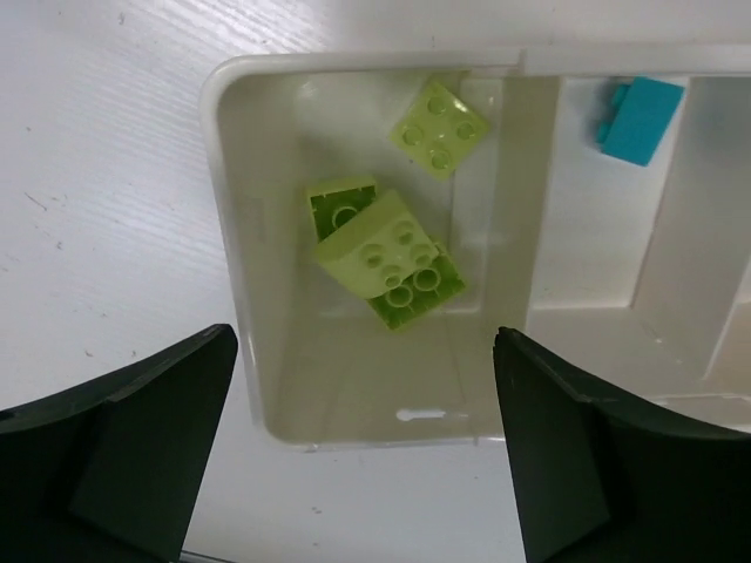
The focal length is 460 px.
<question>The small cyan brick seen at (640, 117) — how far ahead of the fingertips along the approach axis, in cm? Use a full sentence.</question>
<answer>Measured along the approach axis, the fingertips are short of the small cyan brick seen at (640, 117) by 9 cm.</answer>
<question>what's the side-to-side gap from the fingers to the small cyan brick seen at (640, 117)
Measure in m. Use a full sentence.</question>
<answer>The left-right offset of the small cyan brick seen at (640, 117) with respect to the end effector is 0.11 m right.</answer>
